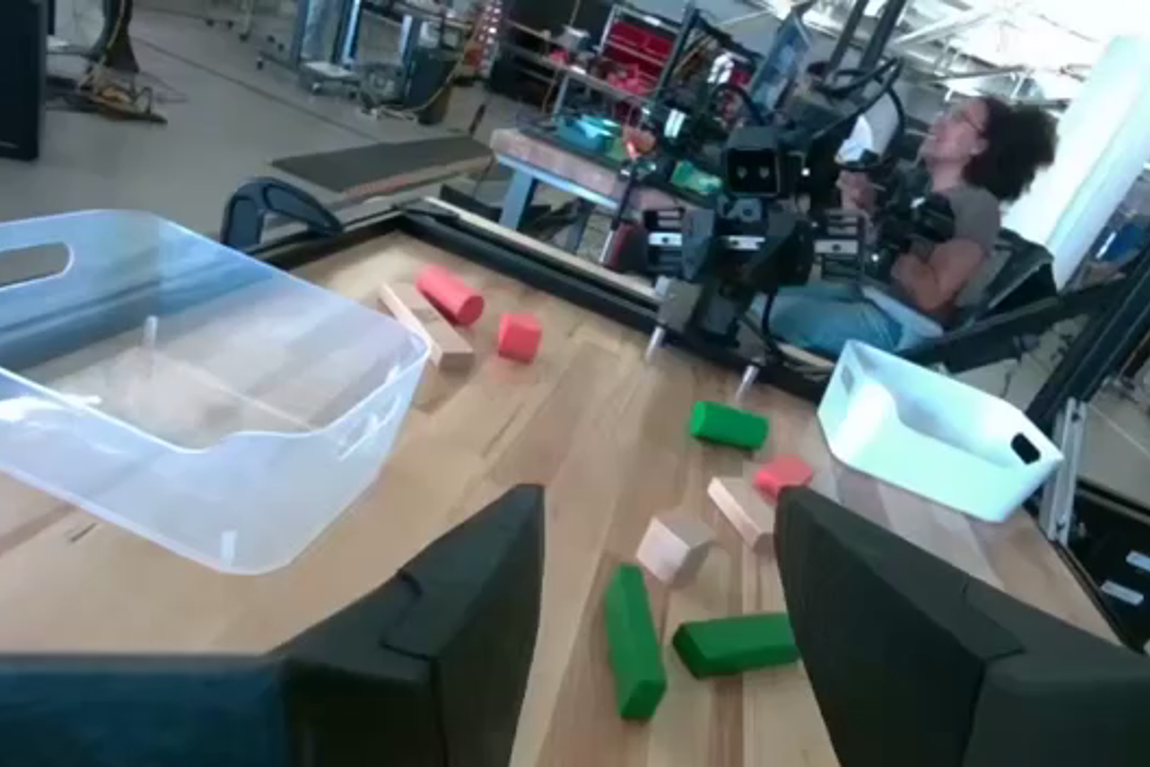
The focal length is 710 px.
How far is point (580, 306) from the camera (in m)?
0.787
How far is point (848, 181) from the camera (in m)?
0.580
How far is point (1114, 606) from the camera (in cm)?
81.1
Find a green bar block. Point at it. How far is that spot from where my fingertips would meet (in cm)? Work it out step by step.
Where the fingertips would meet: at (673, 522), depth ~ 11.0 cm
Green bar block: at (726, 646), depth ~ 35.8 cm
Ahead = object depth - fingertip depth = 35.8 - 11.0 = 24.8 cm
Right of the fingertips ~ 5.0 cm
Down from the fingertips ~ 10.6 cm
Distance = sqrt(ahead**2 + right**2 + down**2) = sqrt(24.8**2 + 5.0**2 + 10.6**2) = 27.4 cm
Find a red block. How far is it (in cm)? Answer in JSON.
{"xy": [456, 297], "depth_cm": 61.7}
